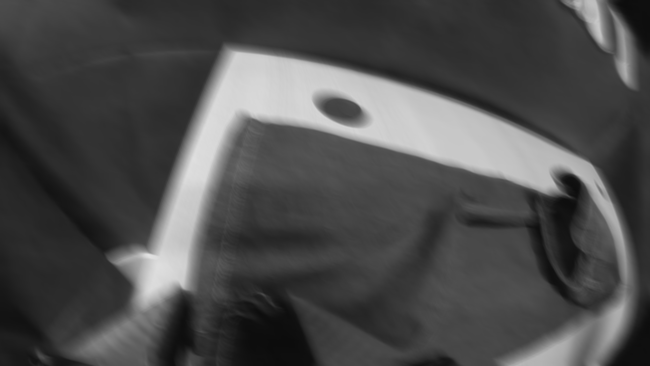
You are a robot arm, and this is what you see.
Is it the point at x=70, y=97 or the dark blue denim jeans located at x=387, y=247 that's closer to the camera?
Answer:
dark blue denim jeans located at x=387, y=247
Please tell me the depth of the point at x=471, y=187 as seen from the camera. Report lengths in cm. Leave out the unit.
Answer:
26.2
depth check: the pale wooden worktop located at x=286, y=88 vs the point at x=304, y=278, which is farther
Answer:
pale wooden worktop located at x=286, y=88
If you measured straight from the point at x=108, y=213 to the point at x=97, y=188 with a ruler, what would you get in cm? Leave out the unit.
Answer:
9.9
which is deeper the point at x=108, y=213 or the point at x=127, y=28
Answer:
point at x=108, y=213
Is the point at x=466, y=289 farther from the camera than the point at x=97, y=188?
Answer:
no
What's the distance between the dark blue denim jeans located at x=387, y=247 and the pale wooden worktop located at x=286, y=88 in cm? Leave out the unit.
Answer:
22.2
